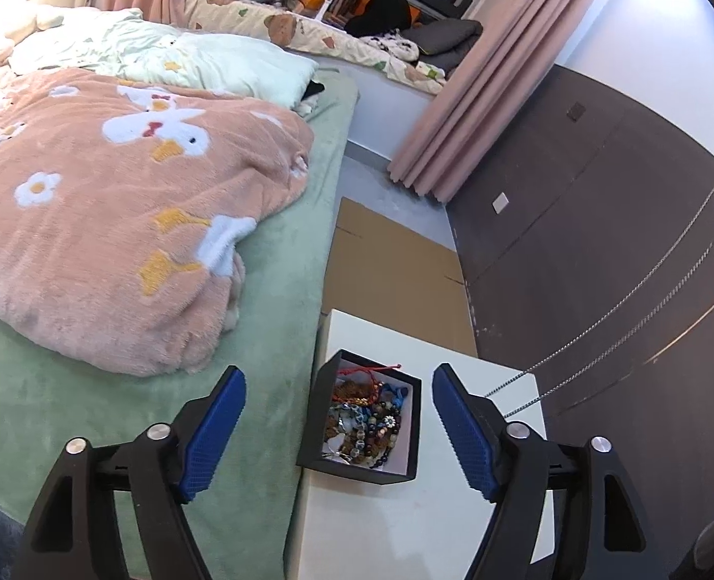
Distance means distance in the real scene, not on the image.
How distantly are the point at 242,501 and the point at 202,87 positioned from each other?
794mm

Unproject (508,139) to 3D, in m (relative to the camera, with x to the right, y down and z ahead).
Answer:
(0.859, -0.831, 1.460)

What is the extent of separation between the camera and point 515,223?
4.150 feet

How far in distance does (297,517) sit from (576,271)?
1.075 metres

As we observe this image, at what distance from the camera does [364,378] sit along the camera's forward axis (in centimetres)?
34.3

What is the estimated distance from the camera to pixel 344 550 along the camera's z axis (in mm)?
236

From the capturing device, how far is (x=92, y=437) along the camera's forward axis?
18.8 centimetres

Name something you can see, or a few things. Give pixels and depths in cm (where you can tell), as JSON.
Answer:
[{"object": "box", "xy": [363, 414], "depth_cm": 31.9}, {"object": "table", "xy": [367, 522], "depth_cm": 26.6}, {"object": "bed", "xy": [82, 369], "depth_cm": 21.3}, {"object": "chain", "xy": [635, 290]}]

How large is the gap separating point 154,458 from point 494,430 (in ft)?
0.303

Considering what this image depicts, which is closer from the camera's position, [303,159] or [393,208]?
[303,159]

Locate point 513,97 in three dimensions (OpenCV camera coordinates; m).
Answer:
(0.834, -0.999, 1.260)

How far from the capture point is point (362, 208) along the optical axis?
4.826ft

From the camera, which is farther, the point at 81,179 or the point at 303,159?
the point at 303,159

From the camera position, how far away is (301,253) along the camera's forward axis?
46.3cm

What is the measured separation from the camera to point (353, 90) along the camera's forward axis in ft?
3.916

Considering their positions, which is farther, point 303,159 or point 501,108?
point 501,108

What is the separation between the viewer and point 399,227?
151.3 centimetres

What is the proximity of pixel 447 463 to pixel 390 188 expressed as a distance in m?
1.606
